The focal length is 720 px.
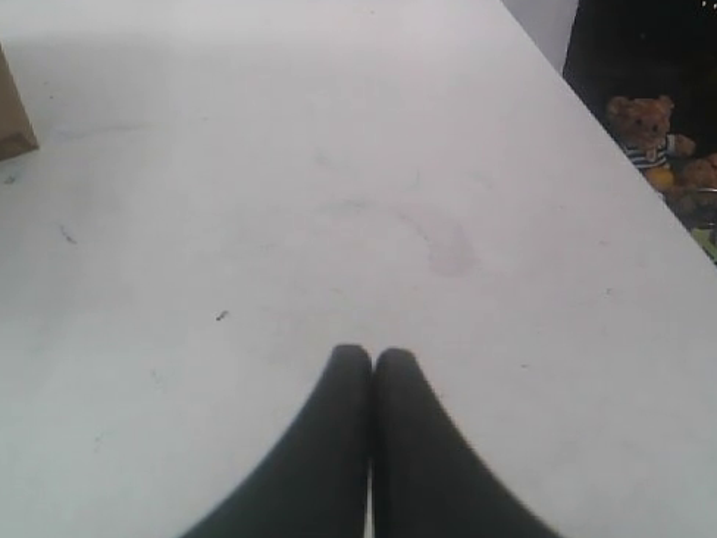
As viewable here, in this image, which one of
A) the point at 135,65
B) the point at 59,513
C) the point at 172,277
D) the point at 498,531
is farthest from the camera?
the point at 135,65

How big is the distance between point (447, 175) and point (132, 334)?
0.197 metres

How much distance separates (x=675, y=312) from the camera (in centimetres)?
33.9

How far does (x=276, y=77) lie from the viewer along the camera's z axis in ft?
1.679

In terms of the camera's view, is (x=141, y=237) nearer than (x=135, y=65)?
Yes

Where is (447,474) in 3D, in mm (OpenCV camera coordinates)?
(10, 23, 82)

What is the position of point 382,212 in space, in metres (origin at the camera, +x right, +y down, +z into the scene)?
(0.013, -0.031, 0.394)

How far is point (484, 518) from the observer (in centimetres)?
7.4

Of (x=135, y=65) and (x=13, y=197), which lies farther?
(x=135, y=65)

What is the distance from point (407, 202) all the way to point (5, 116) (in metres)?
0.235

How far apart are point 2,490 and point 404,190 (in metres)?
0.241

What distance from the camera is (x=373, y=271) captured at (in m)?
0.359

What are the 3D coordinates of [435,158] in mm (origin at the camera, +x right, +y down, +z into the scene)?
(47, -68, 436)

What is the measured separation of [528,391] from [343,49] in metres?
0.341

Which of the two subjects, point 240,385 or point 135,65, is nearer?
point 240,385

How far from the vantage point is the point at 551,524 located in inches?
10.28

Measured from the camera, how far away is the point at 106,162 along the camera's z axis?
16.77 inches

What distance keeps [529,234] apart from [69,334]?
0.752ft

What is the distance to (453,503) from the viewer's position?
77 millimetres

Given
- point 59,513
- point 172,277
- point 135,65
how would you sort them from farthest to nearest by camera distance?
point 135,65 → point 172,277 → point 59,513

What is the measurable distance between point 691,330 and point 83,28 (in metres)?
0.491

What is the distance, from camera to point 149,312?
1.110 feet

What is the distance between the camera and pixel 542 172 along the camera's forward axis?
0.425m
